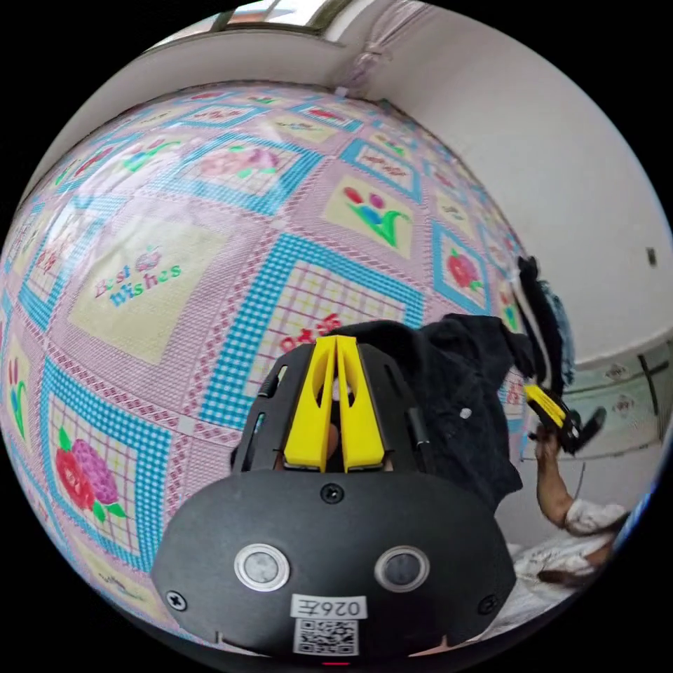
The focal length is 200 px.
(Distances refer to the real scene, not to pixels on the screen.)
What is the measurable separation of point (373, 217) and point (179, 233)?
11.29 inches

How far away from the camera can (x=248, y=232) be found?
198 mm

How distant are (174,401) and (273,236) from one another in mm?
208

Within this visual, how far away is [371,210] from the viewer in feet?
0.963

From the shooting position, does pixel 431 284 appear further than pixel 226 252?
Yes

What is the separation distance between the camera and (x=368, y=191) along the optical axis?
30.6 cm

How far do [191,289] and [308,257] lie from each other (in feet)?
0.453

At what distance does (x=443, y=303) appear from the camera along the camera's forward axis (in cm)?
31.6

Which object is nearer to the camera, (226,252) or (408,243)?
(226,252)

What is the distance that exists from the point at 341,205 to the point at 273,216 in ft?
0.373

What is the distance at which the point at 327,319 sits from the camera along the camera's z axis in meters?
0.217

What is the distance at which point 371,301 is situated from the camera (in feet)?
0.817

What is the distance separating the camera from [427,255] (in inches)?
12.96

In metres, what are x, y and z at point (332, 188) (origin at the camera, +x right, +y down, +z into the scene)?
(-0.012, -0.255, 0.270)

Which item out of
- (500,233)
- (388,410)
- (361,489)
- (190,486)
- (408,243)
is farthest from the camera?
(500,233)

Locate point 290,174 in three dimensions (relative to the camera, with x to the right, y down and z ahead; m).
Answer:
(-0.080, -0.269, 0.243)

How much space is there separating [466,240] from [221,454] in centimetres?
66.5

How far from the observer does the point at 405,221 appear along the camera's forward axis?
0.327 m

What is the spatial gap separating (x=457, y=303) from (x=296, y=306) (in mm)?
305

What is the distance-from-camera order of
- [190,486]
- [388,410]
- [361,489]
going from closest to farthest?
[361,489] → [388,410] → [190,486]

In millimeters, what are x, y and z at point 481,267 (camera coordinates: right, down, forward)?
(392, -206, 437)

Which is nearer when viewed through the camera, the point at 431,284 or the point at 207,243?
the point at 207,243

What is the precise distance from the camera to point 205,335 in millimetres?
162
